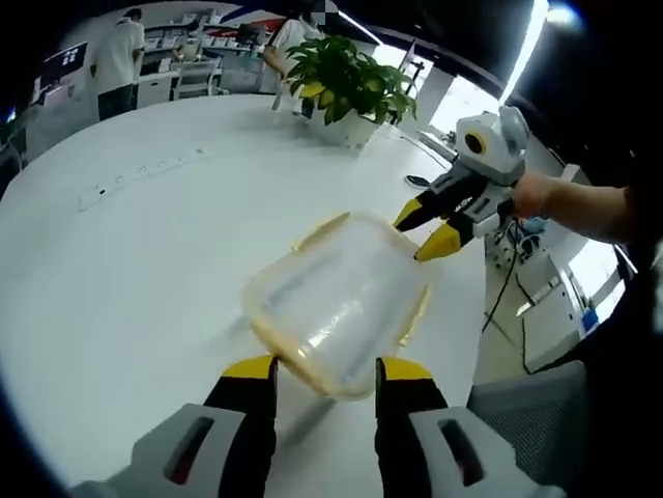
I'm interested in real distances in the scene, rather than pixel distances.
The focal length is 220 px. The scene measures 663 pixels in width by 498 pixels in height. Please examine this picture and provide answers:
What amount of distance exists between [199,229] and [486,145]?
0.34m

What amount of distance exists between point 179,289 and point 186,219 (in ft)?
0.34

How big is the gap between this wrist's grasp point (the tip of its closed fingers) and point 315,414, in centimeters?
9.1

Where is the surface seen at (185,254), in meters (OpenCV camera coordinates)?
(-0.160, -0.002, 0.207)

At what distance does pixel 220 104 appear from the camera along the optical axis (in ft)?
2.02

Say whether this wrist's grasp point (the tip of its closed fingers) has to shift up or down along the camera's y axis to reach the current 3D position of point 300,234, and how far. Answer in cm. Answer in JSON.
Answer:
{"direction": "up", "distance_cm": 7.9}

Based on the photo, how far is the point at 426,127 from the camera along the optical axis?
4189 millimetres

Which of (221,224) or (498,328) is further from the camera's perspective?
(498,328)

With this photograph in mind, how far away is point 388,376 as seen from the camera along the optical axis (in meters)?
0.09

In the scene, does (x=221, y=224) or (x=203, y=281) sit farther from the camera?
(x=221, y=224)

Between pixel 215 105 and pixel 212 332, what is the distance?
82.6 centimetres

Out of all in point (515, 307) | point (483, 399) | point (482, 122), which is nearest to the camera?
point (482, 122)

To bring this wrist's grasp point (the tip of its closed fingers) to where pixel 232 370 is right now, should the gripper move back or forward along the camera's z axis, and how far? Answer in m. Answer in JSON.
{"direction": "back", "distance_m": 0.042}

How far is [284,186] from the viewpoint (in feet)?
1.16

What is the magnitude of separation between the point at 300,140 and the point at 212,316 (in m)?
0.51

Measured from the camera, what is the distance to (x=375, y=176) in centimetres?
52.6

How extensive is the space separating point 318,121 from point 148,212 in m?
0.51

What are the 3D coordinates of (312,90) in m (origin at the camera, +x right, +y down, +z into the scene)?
(-0.040, -0.385, 0.403)

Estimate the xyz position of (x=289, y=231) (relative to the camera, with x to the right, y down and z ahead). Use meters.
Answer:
(-0.053, -0.033, 0.287)

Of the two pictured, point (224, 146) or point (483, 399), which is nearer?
point (483, 399)

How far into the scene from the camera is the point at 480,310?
327 millimetres

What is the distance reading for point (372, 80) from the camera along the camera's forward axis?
40.8cm

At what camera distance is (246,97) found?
0.79 metres

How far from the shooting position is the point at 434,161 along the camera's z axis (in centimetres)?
108.4

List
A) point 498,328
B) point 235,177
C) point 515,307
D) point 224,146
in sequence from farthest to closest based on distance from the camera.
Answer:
1. point 515,307
2. point 498,328
3. point 224,146
4. point 235,177

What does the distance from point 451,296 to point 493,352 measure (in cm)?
176.2

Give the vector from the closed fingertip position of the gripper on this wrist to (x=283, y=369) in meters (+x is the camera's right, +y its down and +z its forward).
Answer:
(-0.038, 0.049, 0.048)
